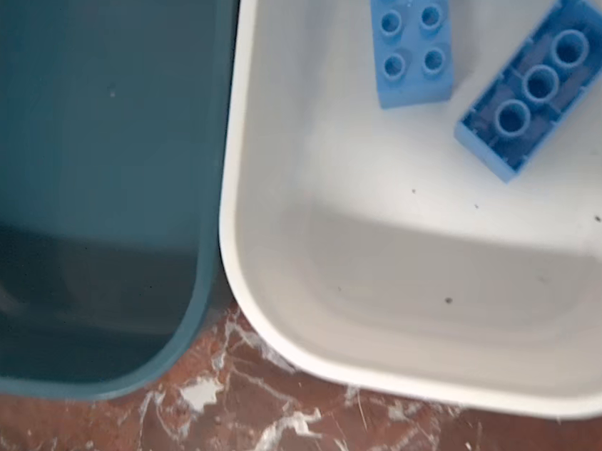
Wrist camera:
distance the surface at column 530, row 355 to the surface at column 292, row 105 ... 5.4 inches.
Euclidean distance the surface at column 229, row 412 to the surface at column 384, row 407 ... 3.0 inches.
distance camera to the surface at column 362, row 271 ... 8.7 inches.
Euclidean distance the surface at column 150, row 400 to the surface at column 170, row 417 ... 0.5 inches.
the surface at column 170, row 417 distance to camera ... 9.5 inches.
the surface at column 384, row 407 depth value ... 8.5 inches.
